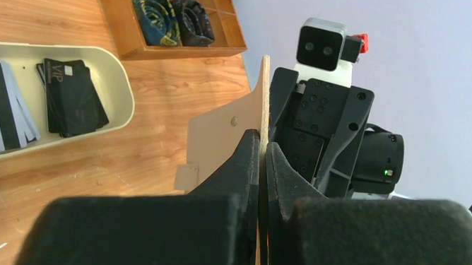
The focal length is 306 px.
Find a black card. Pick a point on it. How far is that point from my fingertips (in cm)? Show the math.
Where the fingertips would meet: at (265, 145), depth ≈ 14.9 cm
Black card: at (70, 98), depth ≈ 35.0 cm
Forward = object depth - fingertip depth = 35.0 - 14.9 = 20.1 cm
Right of the fingertips ≈ -22.6 cm
Down from the fingertips ≈ -3.0 cm
Straight-line distance = √(forward² + right² + down²) = √(20.1² + (-22.6)² + (-3.0)²) = 30.4 cm
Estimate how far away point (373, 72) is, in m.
0.772
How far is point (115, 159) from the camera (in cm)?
39.3
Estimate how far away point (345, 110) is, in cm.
25.2
